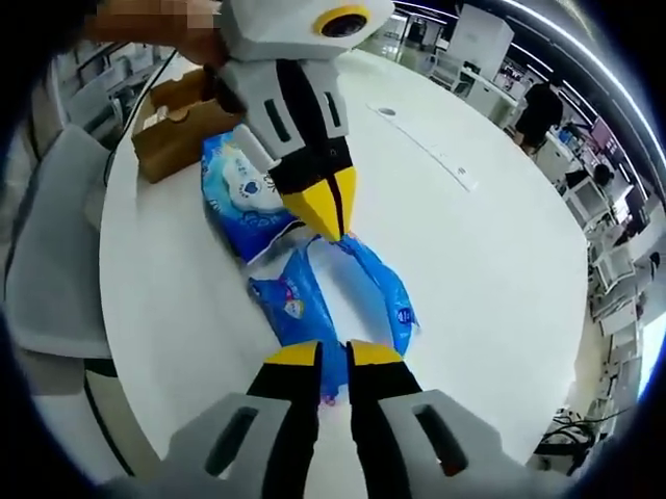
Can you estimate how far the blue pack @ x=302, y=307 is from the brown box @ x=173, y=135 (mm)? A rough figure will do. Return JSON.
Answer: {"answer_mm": 280}
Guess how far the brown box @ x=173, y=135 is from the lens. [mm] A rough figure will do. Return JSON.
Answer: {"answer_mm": 209}
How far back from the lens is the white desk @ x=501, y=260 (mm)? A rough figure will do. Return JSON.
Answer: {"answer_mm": 257}
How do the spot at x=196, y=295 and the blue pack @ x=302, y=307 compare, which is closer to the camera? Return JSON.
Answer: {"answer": "blue pack @ x=302, y=307"}
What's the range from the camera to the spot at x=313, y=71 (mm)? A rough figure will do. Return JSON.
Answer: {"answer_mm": 107}
